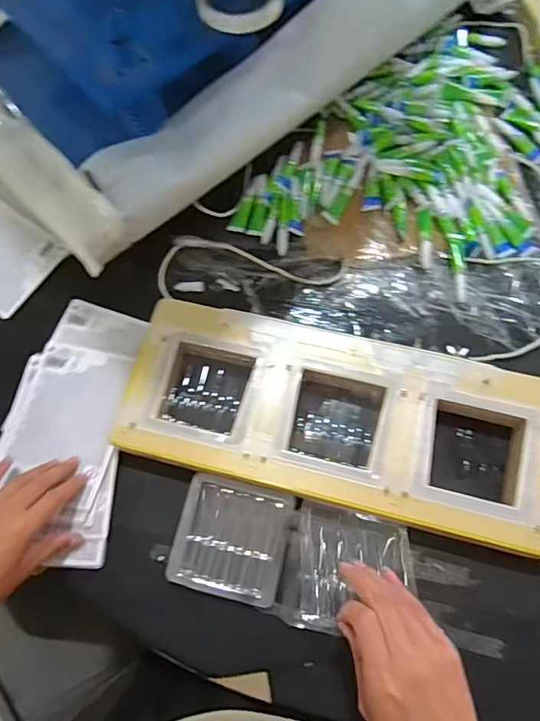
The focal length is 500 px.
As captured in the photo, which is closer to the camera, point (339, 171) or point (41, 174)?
point (41, 174)

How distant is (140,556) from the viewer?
48.0 cm

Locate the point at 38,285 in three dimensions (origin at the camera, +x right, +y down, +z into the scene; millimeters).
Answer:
(-278, -90, 600)

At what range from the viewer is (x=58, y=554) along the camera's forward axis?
1.524 ft

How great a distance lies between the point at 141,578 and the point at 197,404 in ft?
0.574

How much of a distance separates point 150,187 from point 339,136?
258mm

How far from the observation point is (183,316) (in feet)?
1.733

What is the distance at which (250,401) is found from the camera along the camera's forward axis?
1.631 feet

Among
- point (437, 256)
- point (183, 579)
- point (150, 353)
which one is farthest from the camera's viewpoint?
point (437, 256)

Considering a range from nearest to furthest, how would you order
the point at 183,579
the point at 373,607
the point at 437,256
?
the point at 373,607, the point at 183,579, the point at 437,256

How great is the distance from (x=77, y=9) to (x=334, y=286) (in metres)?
0.411

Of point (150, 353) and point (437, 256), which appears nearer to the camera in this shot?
point (150, 353)

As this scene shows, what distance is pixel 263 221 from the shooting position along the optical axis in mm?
607

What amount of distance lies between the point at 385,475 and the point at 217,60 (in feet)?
1.570

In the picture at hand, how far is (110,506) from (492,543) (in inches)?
14.43

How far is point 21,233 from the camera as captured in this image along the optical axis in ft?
1.995

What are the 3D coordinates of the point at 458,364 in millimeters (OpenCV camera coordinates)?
(190, 5, 498)

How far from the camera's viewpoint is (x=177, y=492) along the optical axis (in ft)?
1.608

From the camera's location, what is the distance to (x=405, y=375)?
1.632 ft

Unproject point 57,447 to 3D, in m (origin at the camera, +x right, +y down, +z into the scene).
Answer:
(-0.227, 0.093, 0.529)

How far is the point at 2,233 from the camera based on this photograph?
2.005 ft

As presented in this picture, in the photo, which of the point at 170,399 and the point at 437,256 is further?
the point at 437,256

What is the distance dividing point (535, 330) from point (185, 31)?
0.503 m
